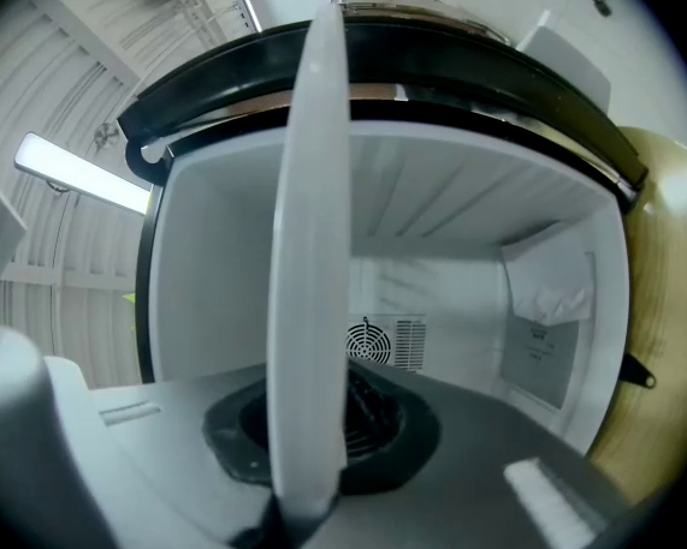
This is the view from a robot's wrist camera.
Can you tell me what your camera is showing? It shows a close, wide-angle view into an open, white-lined compartment that looks like a small fridge, with a pale gripper part in front of it.
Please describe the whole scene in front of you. A pale, upright gripper part cuts through the middle of a fisheye view, with a grey gripper body below it. Behind it is an open compartment with a white interior, a dark rim, a round grille at the back and some white and grey sheets on the right side. A bright light and a pale ribbed ceiling or wall are on the left, and a yellowish wood-like surface is on the right.
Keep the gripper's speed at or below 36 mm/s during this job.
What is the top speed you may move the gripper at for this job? 36 mm/s
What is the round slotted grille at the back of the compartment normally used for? It normally lets air pass through while covering what is behind it.
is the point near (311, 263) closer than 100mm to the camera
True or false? true
